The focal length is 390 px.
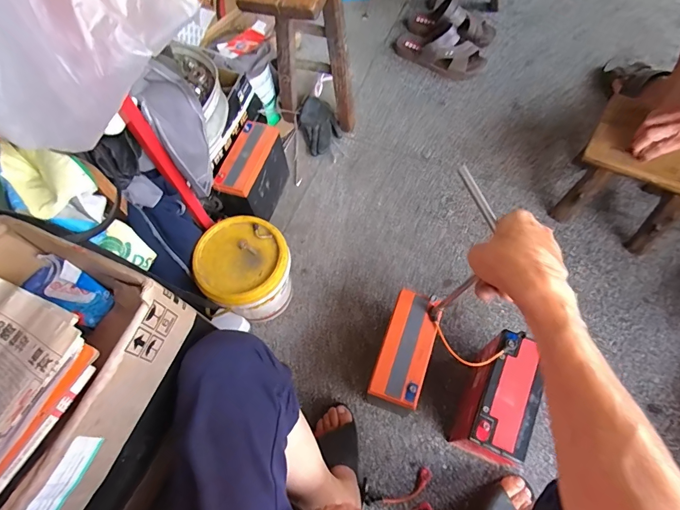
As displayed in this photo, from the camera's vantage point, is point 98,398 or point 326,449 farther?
point 326,449

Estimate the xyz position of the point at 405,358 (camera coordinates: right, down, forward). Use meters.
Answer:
(0.102, 0.164, 0.606)

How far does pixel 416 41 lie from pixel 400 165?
1.540 feet

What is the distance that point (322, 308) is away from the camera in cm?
82.7

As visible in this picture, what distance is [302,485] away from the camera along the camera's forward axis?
475 millimetres

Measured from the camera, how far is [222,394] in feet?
1.212

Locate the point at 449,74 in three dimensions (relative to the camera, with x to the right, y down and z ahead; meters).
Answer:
(0.308, -0.509, 1.134)

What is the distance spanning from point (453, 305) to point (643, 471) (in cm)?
62.3

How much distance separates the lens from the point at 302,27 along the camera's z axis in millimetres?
853

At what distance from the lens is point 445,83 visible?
3.711 feet

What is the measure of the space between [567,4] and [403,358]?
1352 millimetres

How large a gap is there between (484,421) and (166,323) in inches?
17.82

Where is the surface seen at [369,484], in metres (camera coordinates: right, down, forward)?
(0.051, 0.409, 0.674)

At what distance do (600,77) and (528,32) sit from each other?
0.898ft

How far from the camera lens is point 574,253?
0.862m

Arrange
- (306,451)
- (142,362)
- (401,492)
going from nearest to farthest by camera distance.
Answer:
(142,362), (306,451), (401,492)

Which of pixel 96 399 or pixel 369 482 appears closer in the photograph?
pixel 96 399

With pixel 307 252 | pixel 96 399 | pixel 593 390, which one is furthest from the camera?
pixel 307 252

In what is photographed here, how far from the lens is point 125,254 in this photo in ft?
1.902

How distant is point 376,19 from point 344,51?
532mm

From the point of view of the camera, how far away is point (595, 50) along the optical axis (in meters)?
1.178

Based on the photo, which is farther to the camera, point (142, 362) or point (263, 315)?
point (263, 315)

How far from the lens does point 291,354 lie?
77.6 cm
